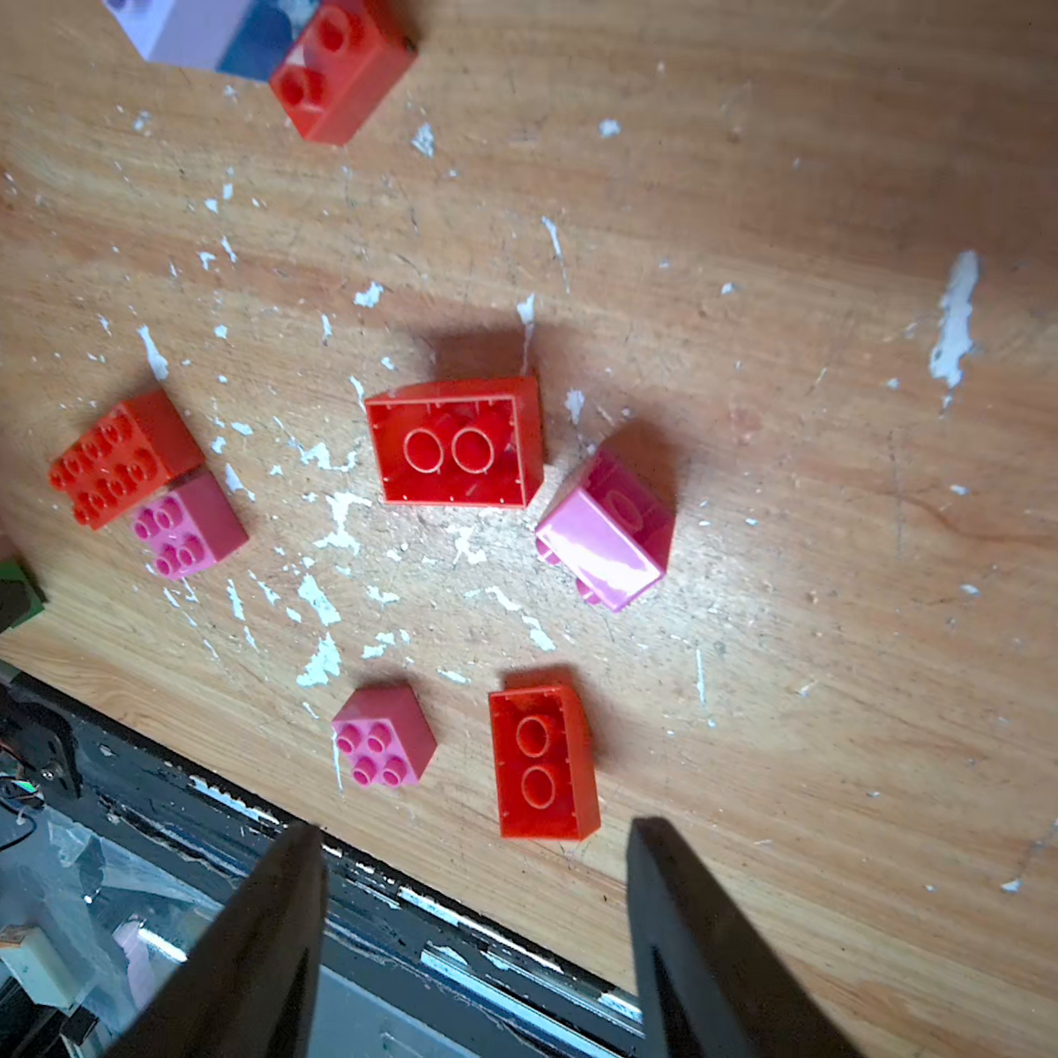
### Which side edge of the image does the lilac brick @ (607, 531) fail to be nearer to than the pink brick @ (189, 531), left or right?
Left

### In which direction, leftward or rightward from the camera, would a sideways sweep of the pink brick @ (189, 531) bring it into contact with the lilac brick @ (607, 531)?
Rightward

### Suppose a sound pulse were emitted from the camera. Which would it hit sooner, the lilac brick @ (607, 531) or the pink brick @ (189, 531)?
The lilac brick

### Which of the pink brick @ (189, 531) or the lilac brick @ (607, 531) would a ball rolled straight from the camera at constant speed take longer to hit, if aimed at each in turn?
The pink brick

